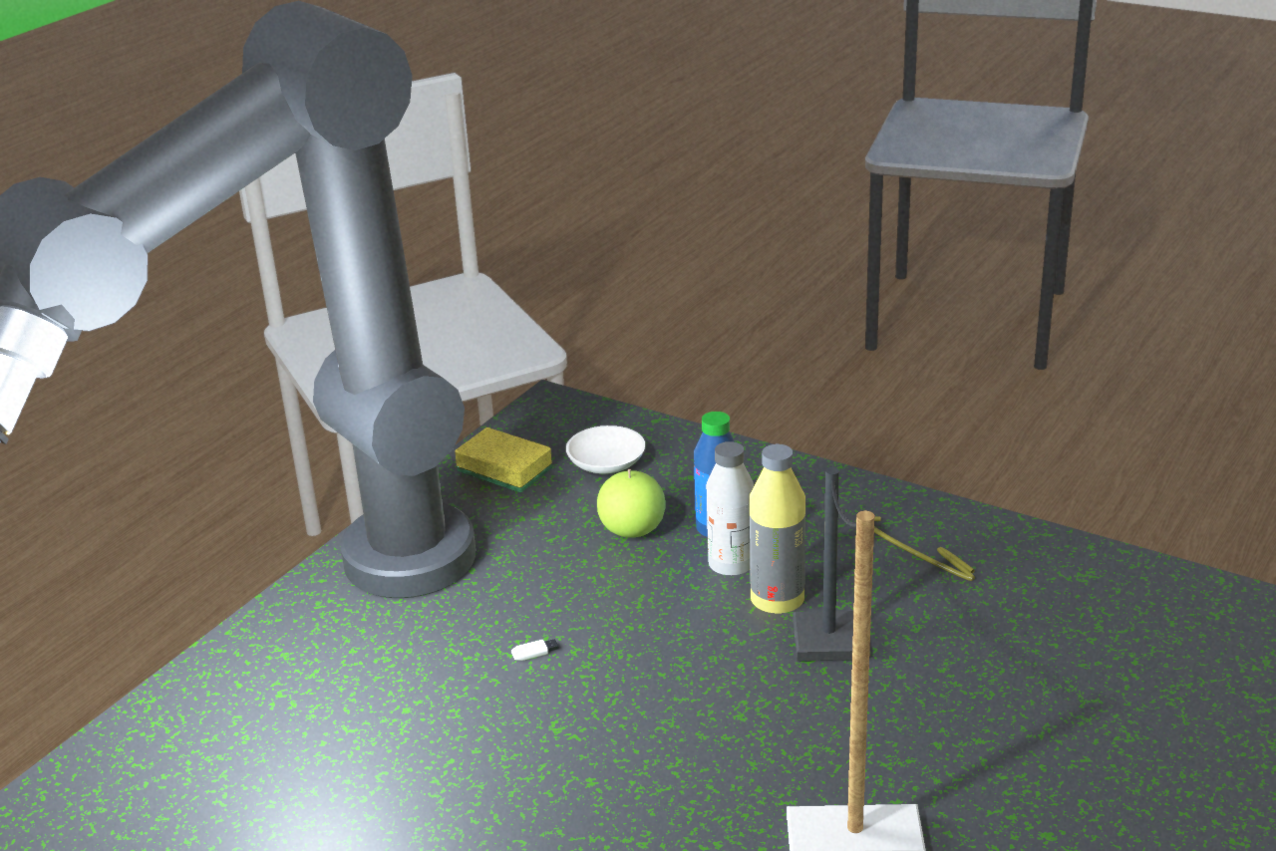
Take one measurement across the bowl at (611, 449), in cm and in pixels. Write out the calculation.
True size ~ 9.1 cm
Edges: (566, 449), (643, 449)
Size in the image = 643 - 566 = 77 px
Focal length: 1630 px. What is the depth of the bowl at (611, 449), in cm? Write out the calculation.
Distance = focal length * true size / size in the image = 1630 * 9.1 / 77 = 192.6 cm
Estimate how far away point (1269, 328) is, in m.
3.744
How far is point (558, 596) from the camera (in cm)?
171.9
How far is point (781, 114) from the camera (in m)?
5.065
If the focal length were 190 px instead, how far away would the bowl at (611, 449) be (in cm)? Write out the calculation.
Distance = focal length * true size / size in the image = 190 * 9.1 / 77 = 22.5 cm
